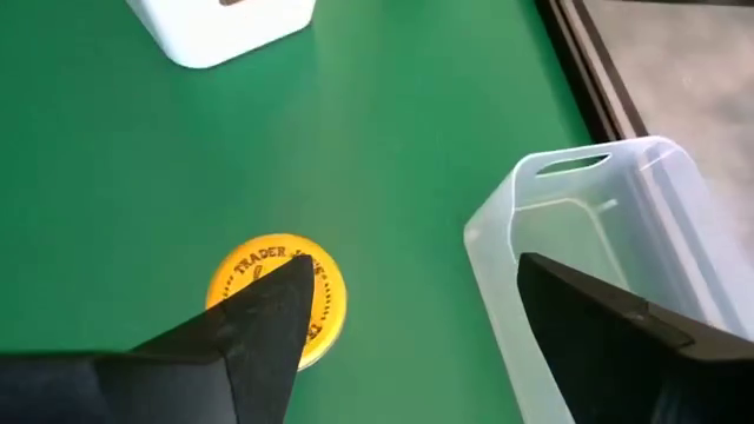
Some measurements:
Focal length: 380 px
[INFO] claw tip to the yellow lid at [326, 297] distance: 4.3 cm.
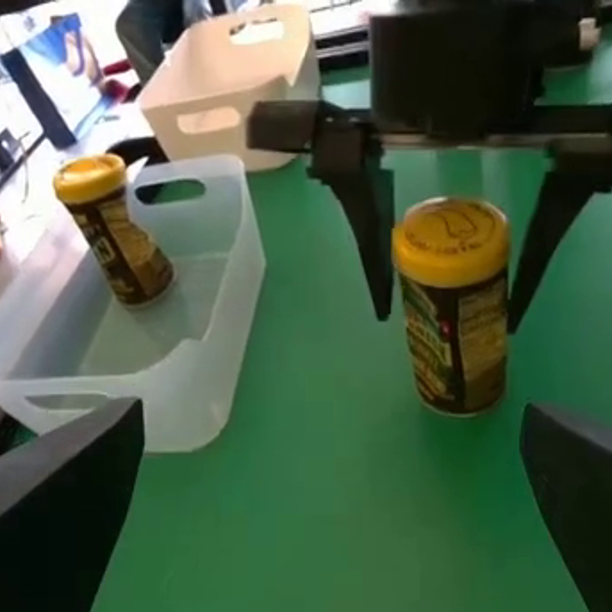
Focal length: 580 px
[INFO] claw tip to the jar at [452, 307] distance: 15.2 cm.
